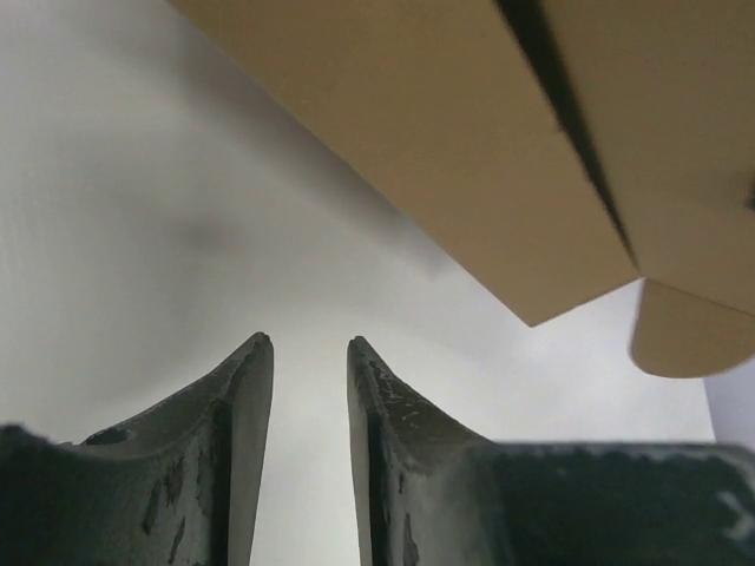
| the cardboard located at (401,76) along-axis distance ahead of gripper (inches) | 2.0 |
| the cardboard located at (401,76) lateral displacement from the jaws (inches; positive means right) | +1.0 |
